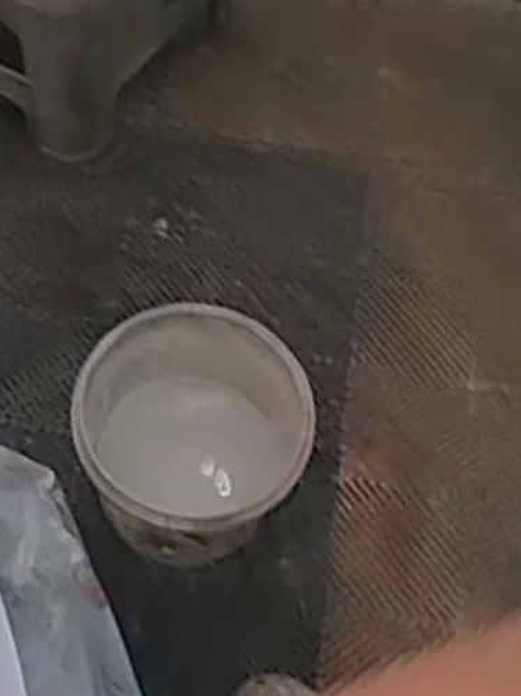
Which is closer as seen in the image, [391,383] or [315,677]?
[315,677]

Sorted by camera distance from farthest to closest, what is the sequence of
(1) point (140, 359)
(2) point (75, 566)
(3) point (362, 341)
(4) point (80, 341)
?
(3) point (362, 341), (4) point (80, 341), (1) point (140, 359), (2) point (75, 566)

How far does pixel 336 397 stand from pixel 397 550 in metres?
0.259

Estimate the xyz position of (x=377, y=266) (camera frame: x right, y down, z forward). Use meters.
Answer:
(0.203, -0.140, 1.757)

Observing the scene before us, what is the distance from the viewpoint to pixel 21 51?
1574 mm

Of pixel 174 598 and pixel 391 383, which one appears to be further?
pixel 391 383

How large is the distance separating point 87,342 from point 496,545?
708 millimetres

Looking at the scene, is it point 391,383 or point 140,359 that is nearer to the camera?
point 140,359

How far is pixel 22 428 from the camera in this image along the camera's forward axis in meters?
1.497

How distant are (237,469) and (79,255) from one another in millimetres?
493

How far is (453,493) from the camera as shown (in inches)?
60.72

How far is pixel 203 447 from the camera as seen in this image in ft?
4.633

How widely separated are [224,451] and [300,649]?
1.018ft

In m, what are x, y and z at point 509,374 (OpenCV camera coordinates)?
(0.464, 0.052, 1.891)

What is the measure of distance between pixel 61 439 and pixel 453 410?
64.9 centimetres

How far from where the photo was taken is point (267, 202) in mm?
1695

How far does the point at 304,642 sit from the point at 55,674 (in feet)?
2.179

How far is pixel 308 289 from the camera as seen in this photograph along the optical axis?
68.79 inches

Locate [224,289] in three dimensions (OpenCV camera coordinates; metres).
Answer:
(-0.063, -0.098, 1.710)

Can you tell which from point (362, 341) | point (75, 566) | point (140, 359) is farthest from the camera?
point (362, 341)

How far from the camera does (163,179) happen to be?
5.566 feet

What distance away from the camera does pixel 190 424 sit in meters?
1.404

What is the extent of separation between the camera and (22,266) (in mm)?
1642
